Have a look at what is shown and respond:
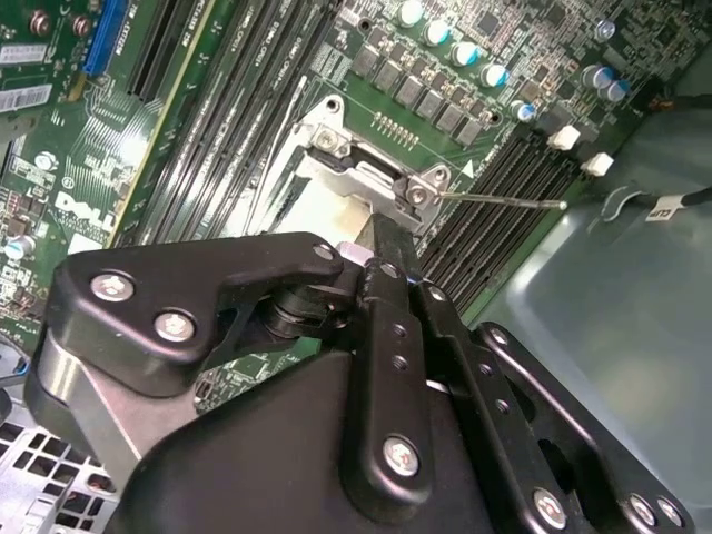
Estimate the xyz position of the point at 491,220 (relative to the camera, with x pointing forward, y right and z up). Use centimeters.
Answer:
(21.0, 6.5, 2.1)

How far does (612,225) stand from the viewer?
0.624 ft

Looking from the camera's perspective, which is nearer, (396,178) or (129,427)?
(129,427)

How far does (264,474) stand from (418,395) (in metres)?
0.031

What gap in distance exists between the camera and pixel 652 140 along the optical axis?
188mm

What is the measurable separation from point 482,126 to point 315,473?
6.55 inches

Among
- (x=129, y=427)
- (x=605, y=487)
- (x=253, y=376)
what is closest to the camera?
(x=129, y=427)

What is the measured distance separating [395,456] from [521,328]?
0.163 m

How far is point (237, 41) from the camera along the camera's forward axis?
0.171 meters

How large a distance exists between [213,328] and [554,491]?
61 millimetres

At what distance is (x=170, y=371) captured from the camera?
0.211 ft

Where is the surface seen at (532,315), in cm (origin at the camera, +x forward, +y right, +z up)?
(20.7, 8.4, -2.4)

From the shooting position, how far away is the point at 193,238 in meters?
0.207

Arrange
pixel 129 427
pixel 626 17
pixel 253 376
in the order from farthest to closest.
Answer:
1. pixel 253 376
2. pixel 626 17
3. pixel 129 427

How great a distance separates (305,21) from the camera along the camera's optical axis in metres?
0.170

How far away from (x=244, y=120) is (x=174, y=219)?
0.057 meters

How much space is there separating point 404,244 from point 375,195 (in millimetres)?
42

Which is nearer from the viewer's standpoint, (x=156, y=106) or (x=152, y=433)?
(x=152, y=433)

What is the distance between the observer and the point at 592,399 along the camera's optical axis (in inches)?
6.19

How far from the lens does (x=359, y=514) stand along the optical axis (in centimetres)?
5.9

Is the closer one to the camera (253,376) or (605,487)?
(605,487)

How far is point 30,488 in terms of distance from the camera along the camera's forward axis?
0.244 metres

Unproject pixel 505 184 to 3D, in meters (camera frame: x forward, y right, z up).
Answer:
(0.203, 0.070, 0.037)
